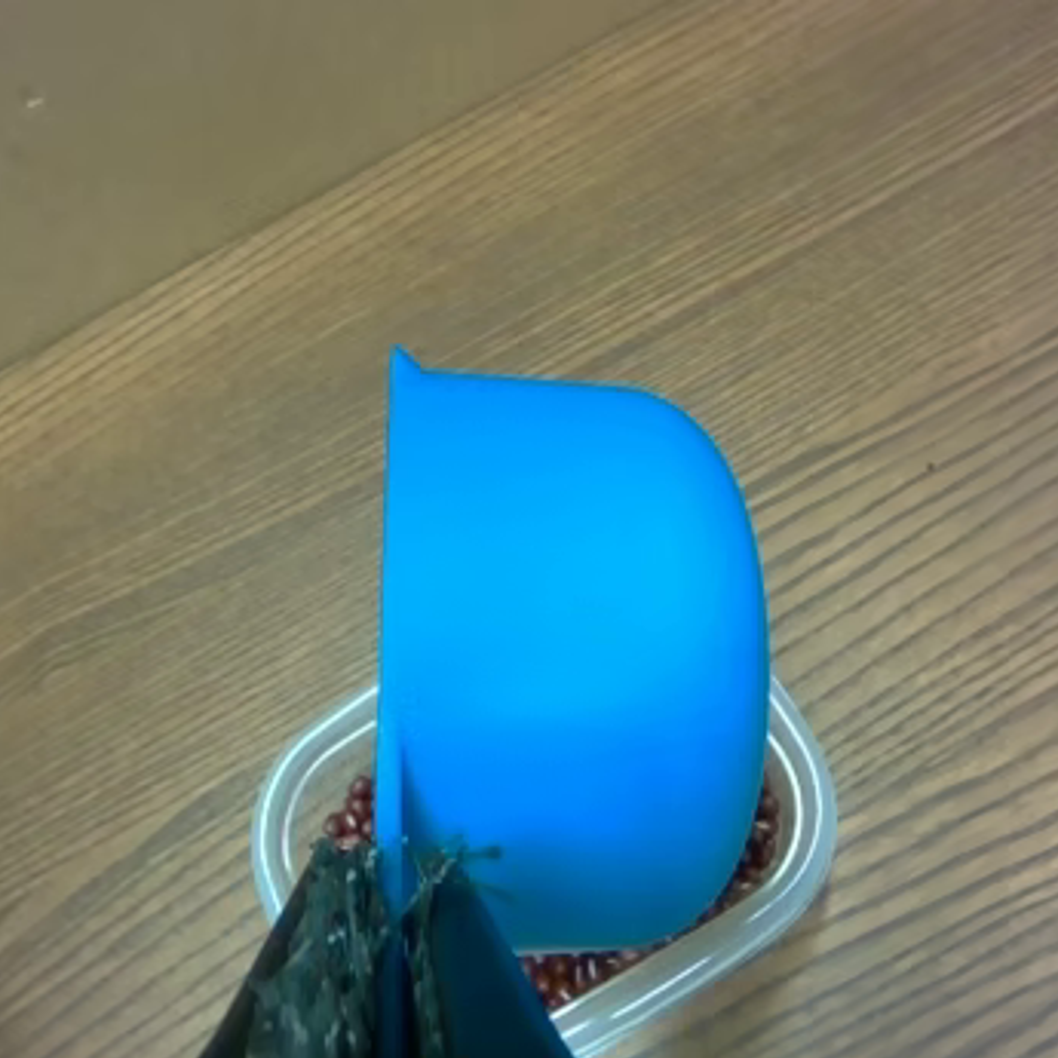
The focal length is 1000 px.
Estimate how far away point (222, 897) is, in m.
0.36
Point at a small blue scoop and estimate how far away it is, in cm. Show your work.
Position in the image: (575, 617)
Edge pixels: (381, 647), (767, 660)
Size in the image = sqrt((767 - 381)^2 + (660 - 647)^2) = 386 px
Physical size ≈ 4.1 cm
Distance = focal length * physical size / size in the image = 1000 * 4.1 / 386 = 10.6 cm
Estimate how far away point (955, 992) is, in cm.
30.1
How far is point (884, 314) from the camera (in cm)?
40.4
